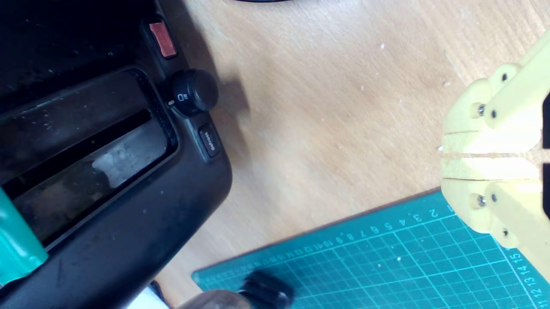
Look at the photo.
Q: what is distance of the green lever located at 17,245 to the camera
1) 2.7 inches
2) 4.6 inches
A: 2
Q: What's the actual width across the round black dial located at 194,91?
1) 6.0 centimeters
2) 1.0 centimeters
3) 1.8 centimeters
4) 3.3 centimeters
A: 4
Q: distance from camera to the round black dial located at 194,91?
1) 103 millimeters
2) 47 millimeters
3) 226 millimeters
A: 3
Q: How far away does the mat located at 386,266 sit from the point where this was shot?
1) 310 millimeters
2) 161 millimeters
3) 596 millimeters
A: 1
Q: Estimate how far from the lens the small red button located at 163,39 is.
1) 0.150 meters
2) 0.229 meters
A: 2
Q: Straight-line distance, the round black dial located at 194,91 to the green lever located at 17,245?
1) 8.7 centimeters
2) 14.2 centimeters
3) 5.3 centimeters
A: 2
